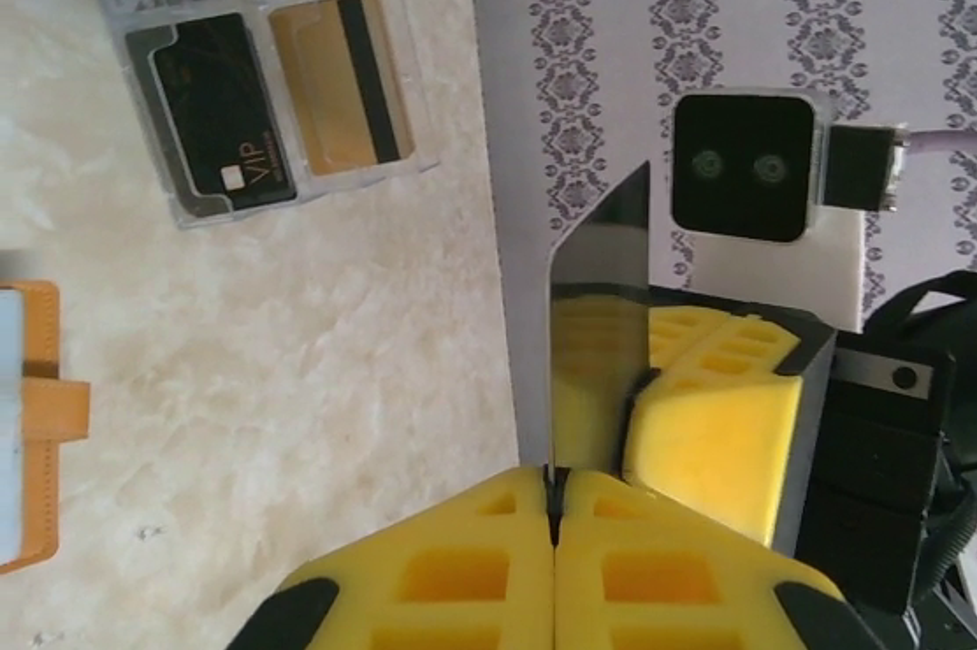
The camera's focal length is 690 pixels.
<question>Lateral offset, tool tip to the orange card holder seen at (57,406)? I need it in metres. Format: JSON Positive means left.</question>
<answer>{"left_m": 0.183}</answer>
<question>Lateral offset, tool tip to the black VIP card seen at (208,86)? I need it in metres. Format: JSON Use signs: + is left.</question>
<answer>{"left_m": 0.164}</answer>
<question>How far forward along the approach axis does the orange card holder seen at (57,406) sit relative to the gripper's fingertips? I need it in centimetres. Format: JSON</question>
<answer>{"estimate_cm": 13.1}</answer>
